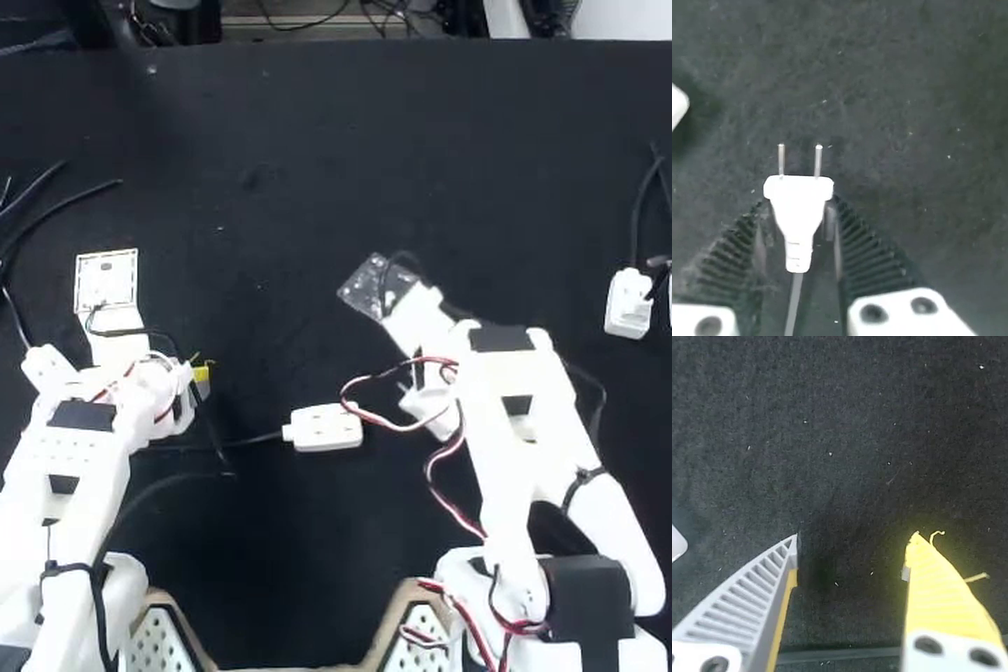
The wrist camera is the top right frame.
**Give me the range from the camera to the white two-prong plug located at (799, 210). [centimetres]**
11.6

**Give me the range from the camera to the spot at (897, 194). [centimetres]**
14.2

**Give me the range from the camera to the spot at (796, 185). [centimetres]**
11.9

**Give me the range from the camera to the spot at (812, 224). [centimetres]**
11.8

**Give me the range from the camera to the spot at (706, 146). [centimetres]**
11.9

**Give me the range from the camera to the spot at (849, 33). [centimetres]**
11.5

